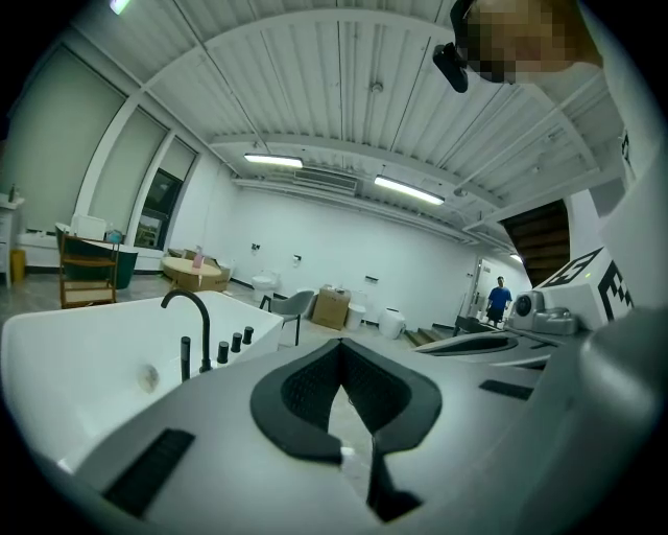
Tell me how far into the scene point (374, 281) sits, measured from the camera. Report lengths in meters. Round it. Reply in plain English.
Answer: Maybe 3.5 m.
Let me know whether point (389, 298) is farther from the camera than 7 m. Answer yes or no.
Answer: No
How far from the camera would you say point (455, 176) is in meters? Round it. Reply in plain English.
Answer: Looks like 1.8 m.
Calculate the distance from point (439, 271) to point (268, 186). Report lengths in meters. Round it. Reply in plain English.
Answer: Around 4.5 m.
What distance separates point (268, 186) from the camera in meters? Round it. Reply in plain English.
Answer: Depth: 3.2 m.
